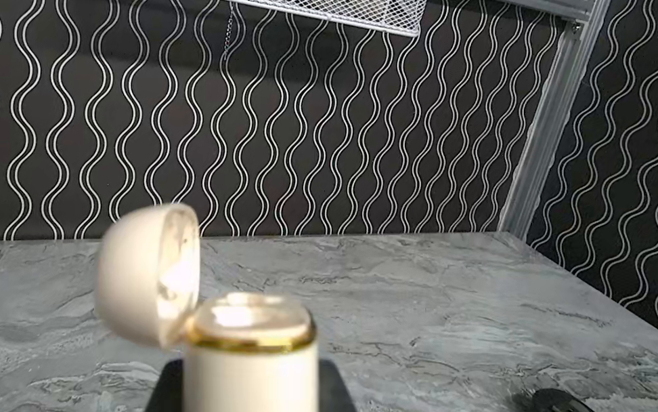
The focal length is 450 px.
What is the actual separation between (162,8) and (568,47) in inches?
28.58

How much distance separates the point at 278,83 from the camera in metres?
0.632

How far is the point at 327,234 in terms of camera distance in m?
0.786

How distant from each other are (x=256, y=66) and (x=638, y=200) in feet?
2.103

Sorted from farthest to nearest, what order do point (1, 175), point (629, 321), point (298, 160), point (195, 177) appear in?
point (629, 321) → point (298, 160) → point (195, 177) → point (1, 175)

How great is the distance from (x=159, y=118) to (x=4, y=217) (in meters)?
0.220

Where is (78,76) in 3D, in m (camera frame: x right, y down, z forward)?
(-0.302, -0.145, 0.493)

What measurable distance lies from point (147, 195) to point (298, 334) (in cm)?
57.8

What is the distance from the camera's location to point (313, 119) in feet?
2.248

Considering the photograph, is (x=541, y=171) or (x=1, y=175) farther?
(x=541, y=171)

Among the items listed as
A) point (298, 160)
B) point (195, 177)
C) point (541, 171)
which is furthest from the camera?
point (541, 171)

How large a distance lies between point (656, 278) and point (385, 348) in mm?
511

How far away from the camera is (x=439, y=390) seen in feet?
1.658

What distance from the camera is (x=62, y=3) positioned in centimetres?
45.2

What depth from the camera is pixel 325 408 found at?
8.2cm

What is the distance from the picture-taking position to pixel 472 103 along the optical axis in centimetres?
83.2

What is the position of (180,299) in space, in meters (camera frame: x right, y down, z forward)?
(-0.026, 0.014, 0.077)

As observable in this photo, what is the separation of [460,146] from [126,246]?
838 millimetres

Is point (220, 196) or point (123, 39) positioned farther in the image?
point (220, 196)

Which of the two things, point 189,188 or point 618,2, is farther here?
point 618,2

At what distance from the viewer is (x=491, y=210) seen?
0.968 meters

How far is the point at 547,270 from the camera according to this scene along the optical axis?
83.7 cm

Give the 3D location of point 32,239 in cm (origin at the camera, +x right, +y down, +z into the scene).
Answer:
(-38.0, 4.1, 54.1)
